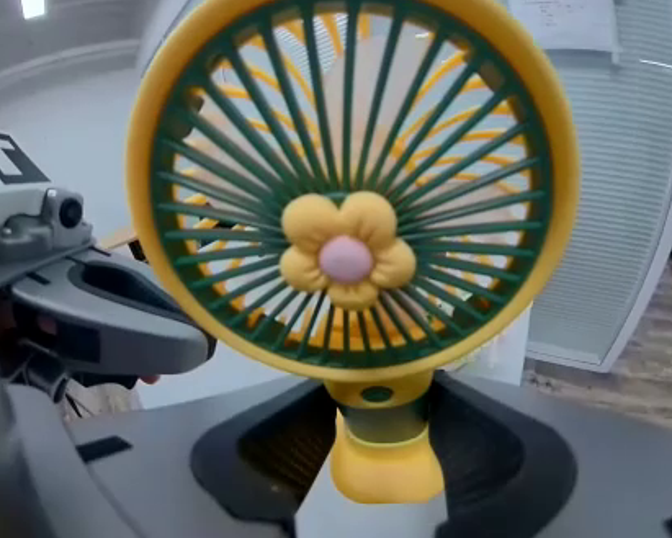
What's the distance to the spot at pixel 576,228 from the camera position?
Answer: About 587 millimetres.
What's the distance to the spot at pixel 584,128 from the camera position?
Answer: About 432 millimetres.
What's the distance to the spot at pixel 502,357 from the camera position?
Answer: About 262 millimetres.
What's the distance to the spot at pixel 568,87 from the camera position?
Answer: About 407 millimetres.
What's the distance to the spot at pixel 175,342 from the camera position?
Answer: About 104 millimetres.
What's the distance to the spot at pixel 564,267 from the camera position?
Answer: About 676 millimetres.
